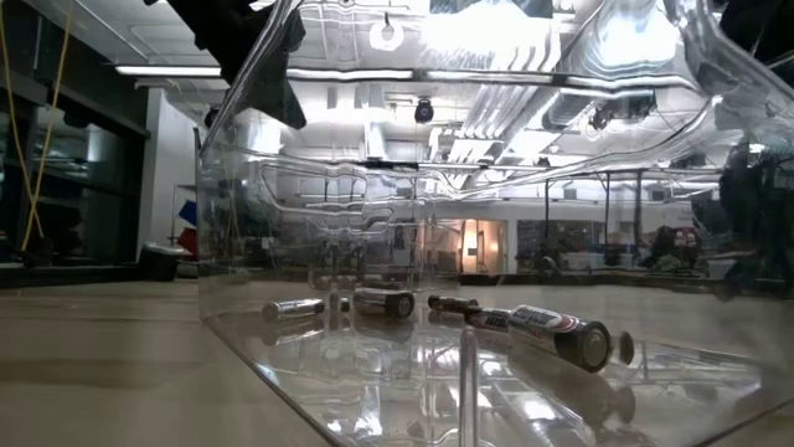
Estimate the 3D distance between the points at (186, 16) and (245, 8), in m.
0.061
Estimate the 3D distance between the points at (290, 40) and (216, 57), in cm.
9.2
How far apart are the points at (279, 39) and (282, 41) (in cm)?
0.8
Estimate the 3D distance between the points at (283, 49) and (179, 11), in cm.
11.6
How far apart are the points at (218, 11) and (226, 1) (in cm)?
1.7
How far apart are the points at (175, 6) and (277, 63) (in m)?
0.120
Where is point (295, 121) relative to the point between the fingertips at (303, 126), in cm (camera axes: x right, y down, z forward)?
-0.6, -0.3, -1.0
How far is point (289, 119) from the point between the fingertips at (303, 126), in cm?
1.7
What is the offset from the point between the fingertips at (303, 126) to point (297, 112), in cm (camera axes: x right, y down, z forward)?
-0.5, -1.3, -0.9
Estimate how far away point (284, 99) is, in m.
0.458
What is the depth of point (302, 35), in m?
0.489
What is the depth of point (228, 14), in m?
0.429
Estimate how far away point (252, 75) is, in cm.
42.2
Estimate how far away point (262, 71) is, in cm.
42.8
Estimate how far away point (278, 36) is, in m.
0.471
